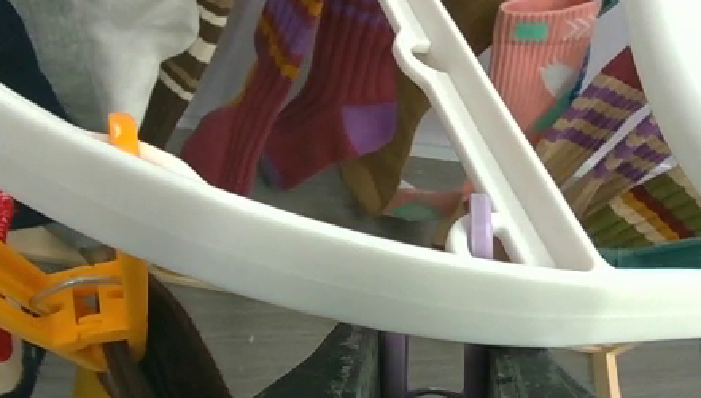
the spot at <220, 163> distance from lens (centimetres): 55
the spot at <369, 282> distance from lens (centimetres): 10
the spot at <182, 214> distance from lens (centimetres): 10
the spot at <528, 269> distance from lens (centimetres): 10
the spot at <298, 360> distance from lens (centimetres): 61
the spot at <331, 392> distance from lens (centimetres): 9
